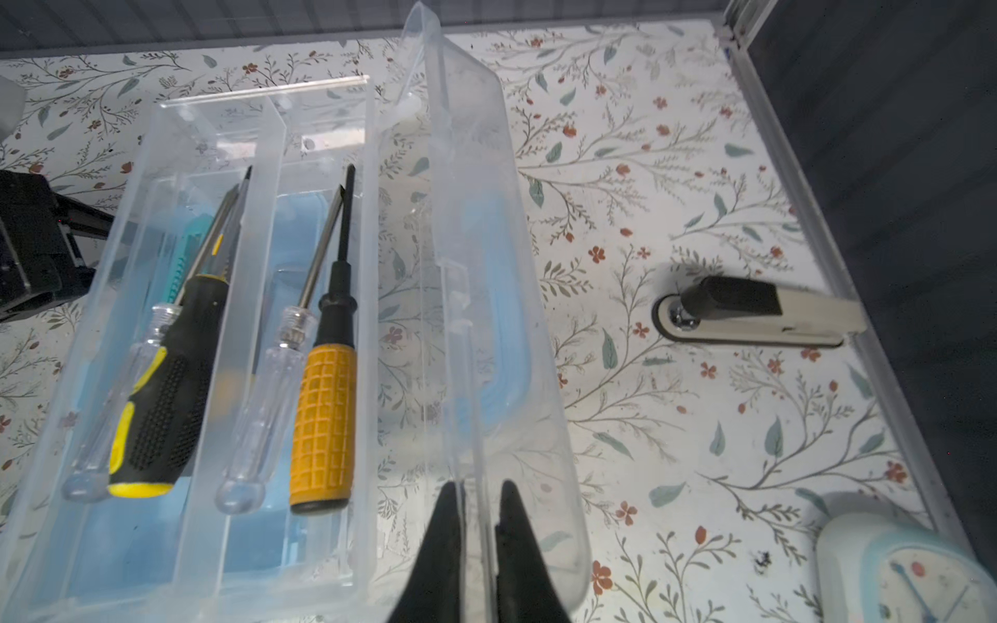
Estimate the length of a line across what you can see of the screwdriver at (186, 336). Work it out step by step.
Physical span ≈ 13.5 cm
Opposite edges: (137, 497), (229, 200)
Apparent span = √((229 − 137)² + (497 − 200)²) = 311 px
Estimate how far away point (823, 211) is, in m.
0.40
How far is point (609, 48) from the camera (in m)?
0.45
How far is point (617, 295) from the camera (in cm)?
33.0
